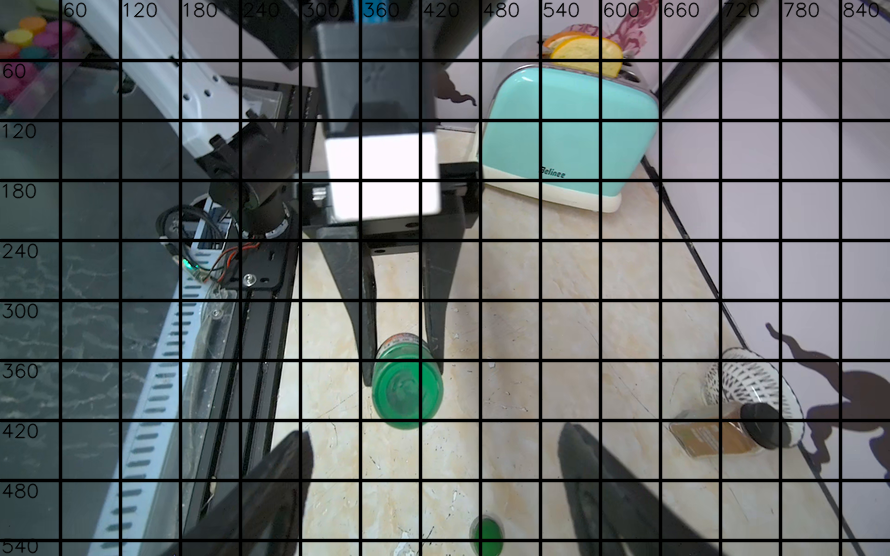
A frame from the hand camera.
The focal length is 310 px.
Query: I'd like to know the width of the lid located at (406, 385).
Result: 1.3in.
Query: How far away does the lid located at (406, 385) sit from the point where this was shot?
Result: 5.6in.
